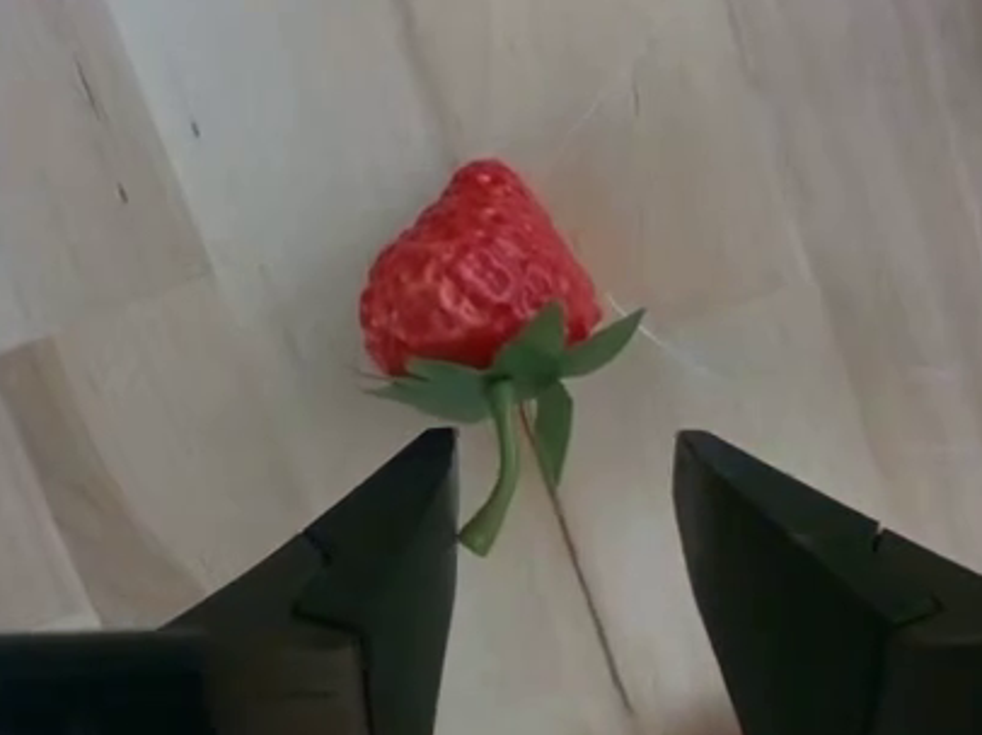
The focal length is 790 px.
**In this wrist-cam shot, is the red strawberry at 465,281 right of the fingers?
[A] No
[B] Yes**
[A]

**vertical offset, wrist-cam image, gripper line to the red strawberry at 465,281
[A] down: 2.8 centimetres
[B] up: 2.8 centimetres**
[B]

